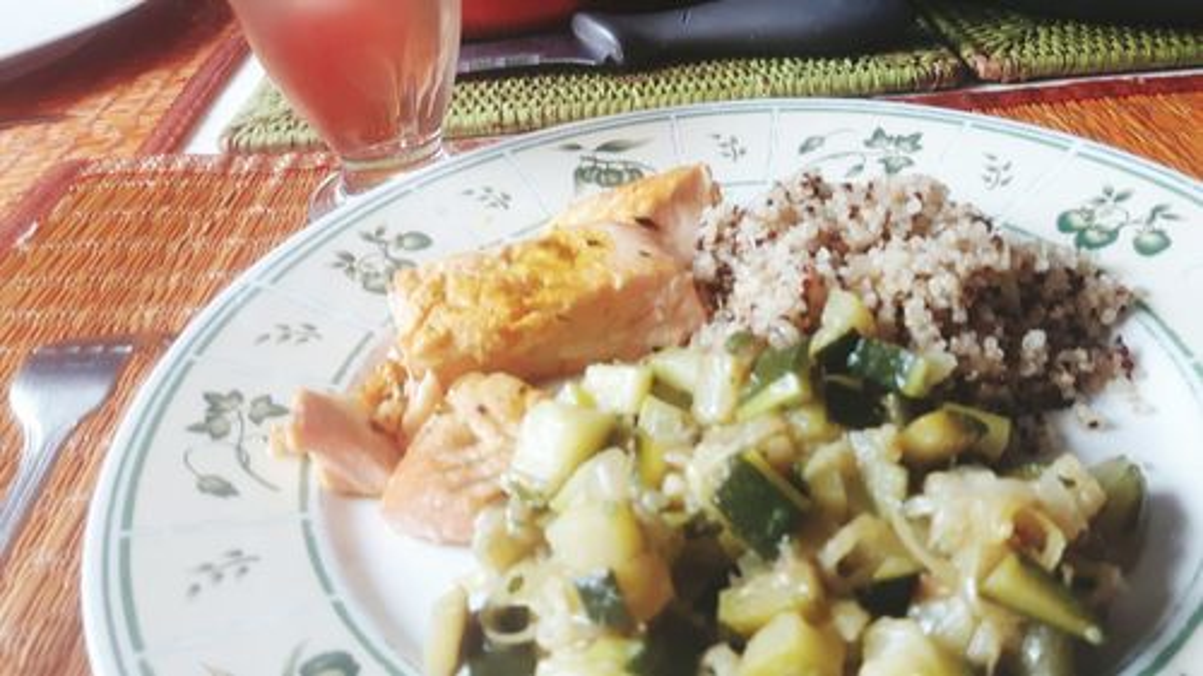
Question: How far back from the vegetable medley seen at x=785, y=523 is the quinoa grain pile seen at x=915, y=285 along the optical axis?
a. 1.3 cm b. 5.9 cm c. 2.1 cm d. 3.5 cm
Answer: b

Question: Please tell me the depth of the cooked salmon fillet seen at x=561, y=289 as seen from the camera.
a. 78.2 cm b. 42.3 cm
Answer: b

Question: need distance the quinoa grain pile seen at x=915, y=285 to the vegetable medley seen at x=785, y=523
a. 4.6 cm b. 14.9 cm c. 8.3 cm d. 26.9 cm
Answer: c

